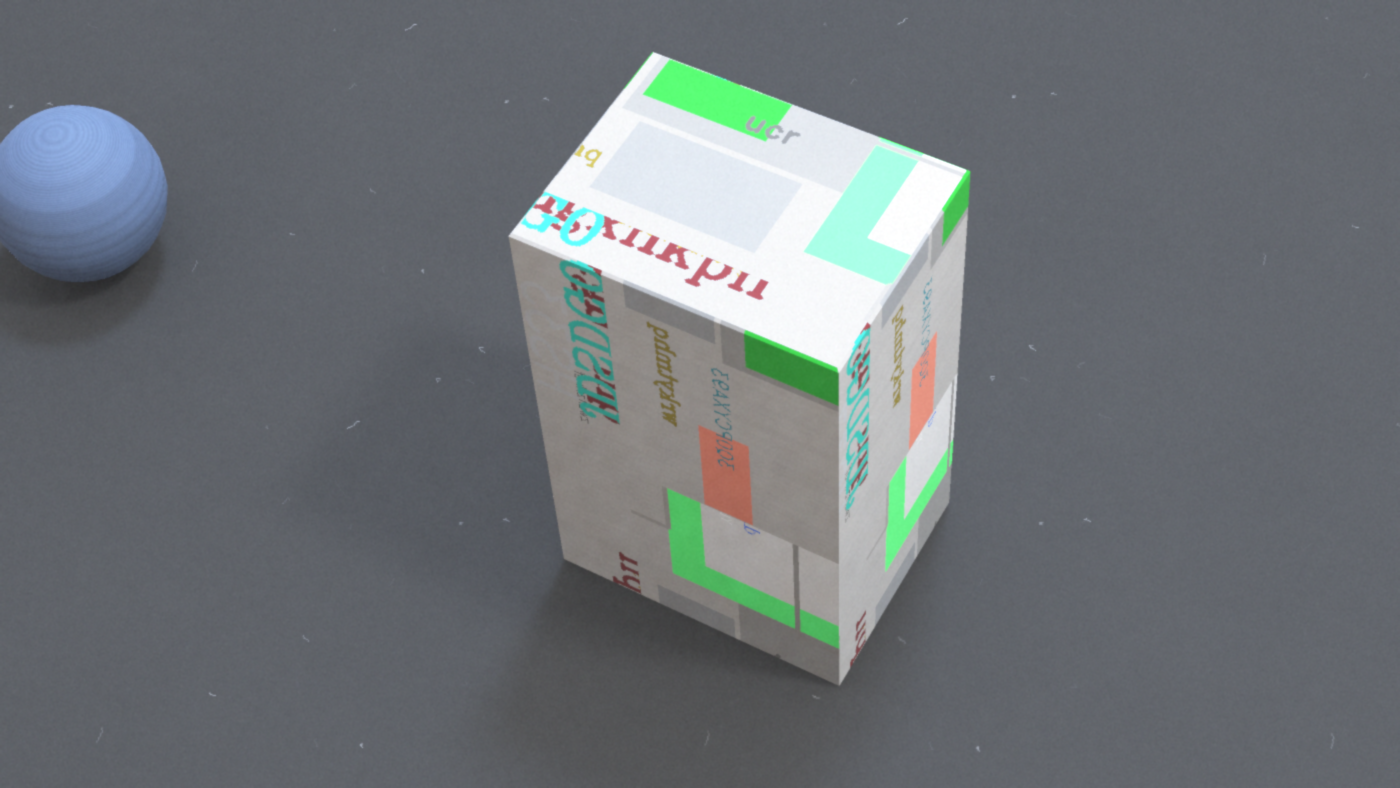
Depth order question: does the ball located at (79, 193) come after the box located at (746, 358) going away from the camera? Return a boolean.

true

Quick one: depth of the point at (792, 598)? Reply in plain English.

The point at (792, 598) has a depth from the camera of 660 mm.

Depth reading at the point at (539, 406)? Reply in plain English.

From the viewpoint of this photo, the point at (539, 406) is 652 mm away.

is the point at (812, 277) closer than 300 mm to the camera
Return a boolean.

false

